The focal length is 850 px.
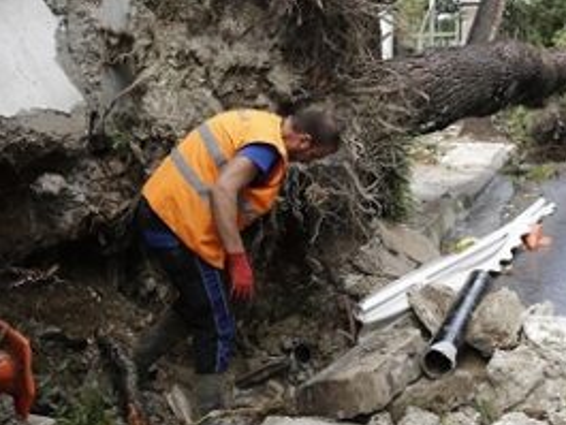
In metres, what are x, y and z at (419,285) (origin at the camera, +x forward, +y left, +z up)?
(5.21, -0.83, -0.44)

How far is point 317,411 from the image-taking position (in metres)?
3.94

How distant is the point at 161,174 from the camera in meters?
3.82

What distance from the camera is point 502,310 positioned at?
441 centimetres

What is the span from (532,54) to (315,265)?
17.0ft

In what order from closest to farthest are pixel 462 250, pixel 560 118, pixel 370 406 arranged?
pixel 370 406
pixel 462 250
pixel 560 118

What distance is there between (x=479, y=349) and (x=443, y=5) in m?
23.3

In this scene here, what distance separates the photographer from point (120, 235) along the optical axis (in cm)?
449

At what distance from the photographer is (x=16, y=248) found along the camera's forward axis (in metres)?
4.15

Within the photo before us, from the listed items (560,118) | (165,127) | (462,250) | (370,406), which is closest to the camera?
(370,406)

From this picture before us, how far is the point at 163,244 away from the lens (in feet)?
12.4

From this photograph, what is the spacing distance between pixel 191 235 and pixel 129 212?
891 millimetres

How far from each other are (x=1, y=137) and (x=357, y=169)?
241 cm

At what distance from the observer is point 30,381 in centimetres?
332

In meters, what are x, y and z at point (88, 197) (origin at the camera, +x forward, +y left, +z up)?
(4.38, 0.99, 0.08)

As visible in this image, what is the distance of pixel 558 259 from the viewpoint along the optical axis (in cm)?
682

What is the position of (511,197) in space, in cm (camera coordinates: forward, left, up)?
(978, -263, 18)

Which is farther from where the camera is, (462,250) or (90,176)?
(462,250)

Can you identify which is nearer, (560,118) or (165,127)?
(165,127)

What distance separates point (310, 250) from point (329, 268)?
197 mm

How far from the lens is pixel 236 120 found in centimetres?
373

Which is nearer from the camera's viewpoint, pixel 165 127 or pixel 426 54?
pixel 165 127

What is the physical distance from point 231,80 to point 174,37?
43cm
